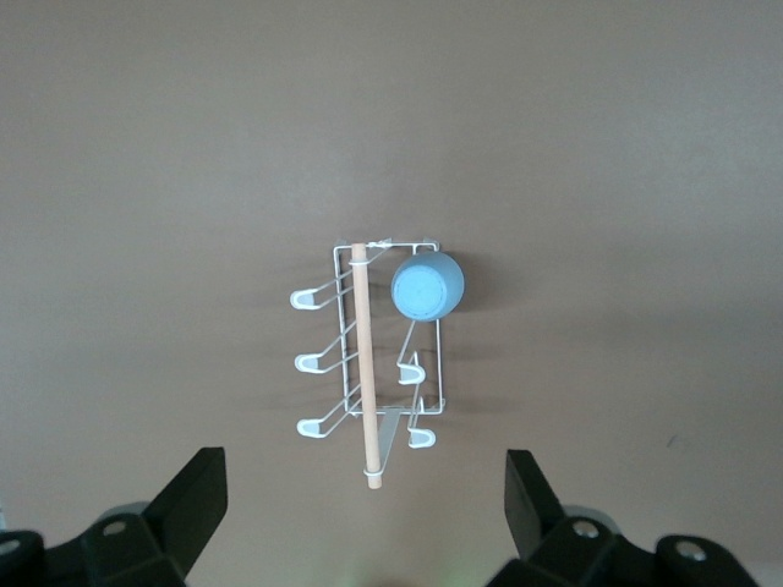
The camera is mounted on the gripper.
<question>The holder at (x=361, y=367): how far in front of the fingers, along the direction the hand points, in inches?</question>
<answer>11.6</answer>
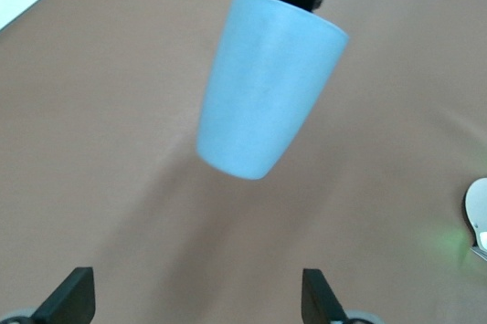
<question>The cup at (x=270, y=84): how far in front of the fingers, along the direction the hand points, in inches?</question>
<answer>5.0</answer>
